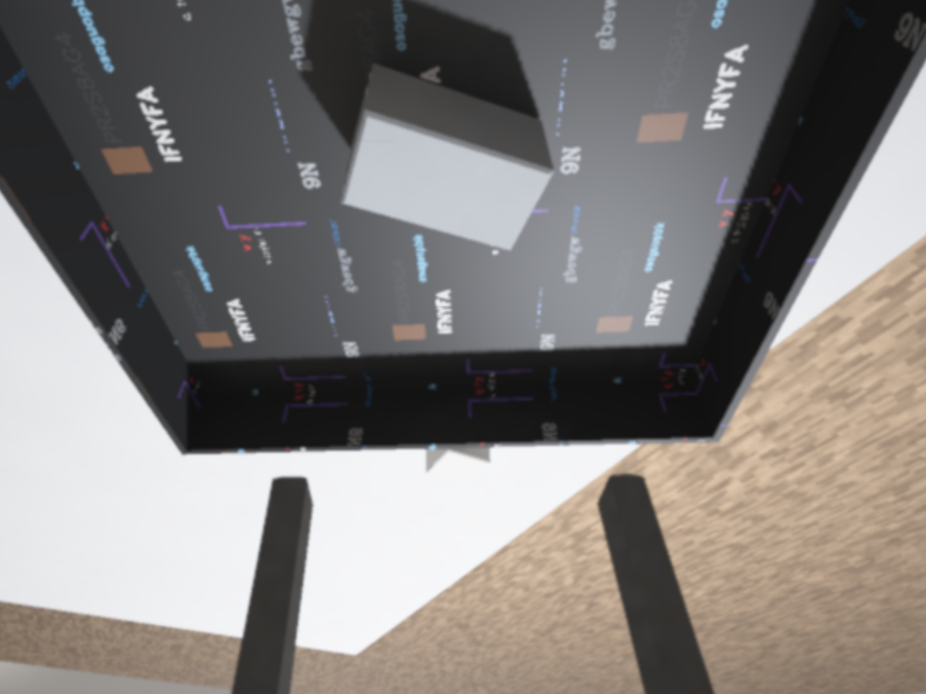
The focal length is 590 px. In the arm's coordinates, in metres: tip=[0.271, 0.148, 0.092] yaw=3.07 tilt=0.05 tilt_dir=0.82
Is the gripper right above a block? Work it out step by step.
Block: pixel (445, 159)
Spot straight below the gripper: (449, 211)
Error right in the picture ≈ -0.002 m
Error up in the picture ≈ 0.019 m
Picture right, in the arm's axes = (cos(yaw), sin(yaw)) = (cos(3.07), sin(3.07)) = (-0.997, 0.072)
Picture up, in the arm's axes = (-sin(yaw), cos(yaw)) = (-0.072, -0.997)
Move = error right × picture right + error up × picture up = -0.002 × (-0.997, 0.072) + 0.019 × (-0.072, -0.997) = (0.001, -0.019) m
New position = tip + move = (0.271, 0.148) + (0.001, -0.019) = (0.272, 0.129) m
Length of the move = √(0.001² + (-0.019)²) = 0.019 m
Lined up (within 0.02 m)? 0.019 < 0.02, so yes
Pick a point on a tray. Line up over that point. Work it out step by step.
Tray: pixel (246, 94)
Spot straight below the gripper: (449, 211)
Error right in the picture ≈ -0.072 m
Error up in the picture ≈ 0.022 m
Picture right, in the arm's axes = (cos(yaw), sin(yaw)) = (cos(3.07), sin(3.07)) = (-0.997, 0.072)
Picture up, in the arm's axes = (-sin(yaw), cos(yaw)) = (-0.072, -0.997)
Move = error right × picture right + error up × picture up = -0.072 × (-0.997, 0.072) + 0.022 × (-0.072, -0.997) = (0.070, -0.027) m
New position = tip + move = (0.271, 0.148) + (0.070, -0.027) = (0.341, 0.121) m
Length of the move = √(0.070² + (-0.027)²) = 0.075 m
Lined up to begin with (within 0.02 m)? 0.075 ≥ 0.02, so no
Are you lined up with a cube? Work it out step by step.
Cube: pixel (457, 462)
Spot straight below the gripper: (449, 211)
Error right in the picture ≈ 0.013 m
Error up in the picture ≈ -0.173 m
Picture right, in the arm's axes = (cos(yaw), sin(yaw)) = (cos(3.07), sin(3.07)) = (-0.997, 0.072)
Picture up, in the arm's axes = (-sin(yaw), cos(yaw)) = (-0.072, -0.997)
Move = error right × picture right + error up × picture up = 0.013 × (-0.997, 0.072) + (-0.173) × (-0.072, -0.997) = (-0.001, 0.173) m
New position = tip + move = (0.271, 0.148) + (-0.001, 0.173) = (0.270, 0.321) m
Length of the move = √((-0.001)² + 0.173²) = 0.173 m
Lined up (within 0.02 m)? 0.173 ≥ 0.02, so no
